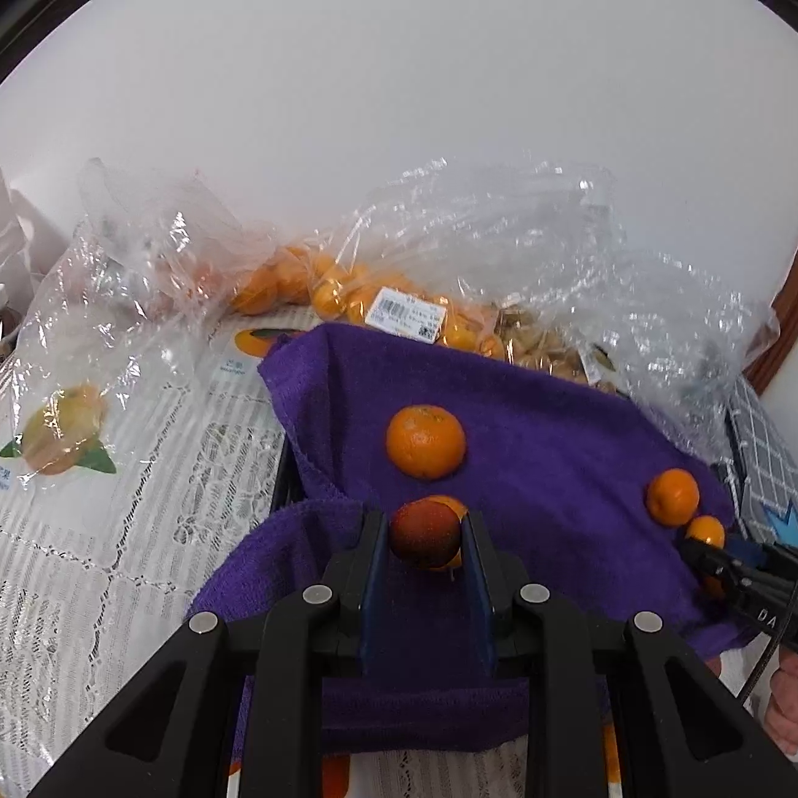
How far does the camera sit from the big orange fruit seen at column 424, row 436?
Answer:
Looks like 18.6 centimetres.
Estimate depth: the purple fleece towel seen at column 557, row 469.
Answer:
Roughly 24.4 centimetres.
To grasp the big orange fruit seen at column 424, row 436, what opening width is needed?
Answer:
4.1 centimetres, roughly.
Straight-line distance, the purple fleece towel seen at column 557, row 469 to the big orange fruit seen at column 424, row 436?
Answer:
The distance is about 11.0 centimetres.
